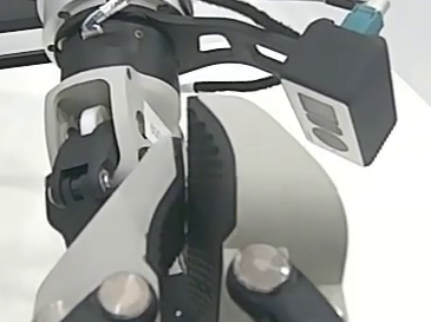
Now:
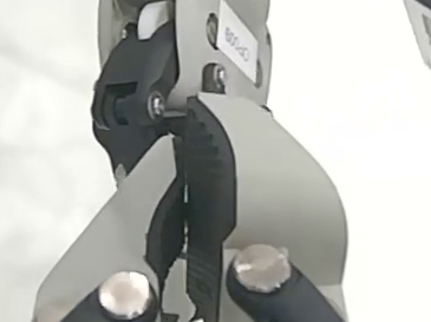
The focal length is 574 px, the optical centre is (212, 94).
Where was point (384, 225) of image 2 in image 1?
[365, 266]
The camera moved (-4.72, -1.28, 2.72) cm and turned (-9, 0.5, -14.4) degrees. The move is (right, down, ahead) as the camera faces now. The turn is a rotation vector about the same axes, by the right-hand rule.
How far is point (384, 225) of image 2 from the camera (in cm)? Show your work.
Same point in image 1: (365, 266)
Lens distortion: small
Without the rotation = (365, 266) rotated by (9, -0.5, 14.4) degrees = (319, 202)
Disparity in x = 319 - 384 = -65 px
Pixels from centre = 319 - 212 = 107 px
Depth = (focal length × move right - pixels from centre × move ahead) / disparity = (574 × (-4.72) - 107 × 2.72) / (-65) = (-2709.28 - 291.04) / (-65) = -3000.32 / (-65) = 46.2 cm
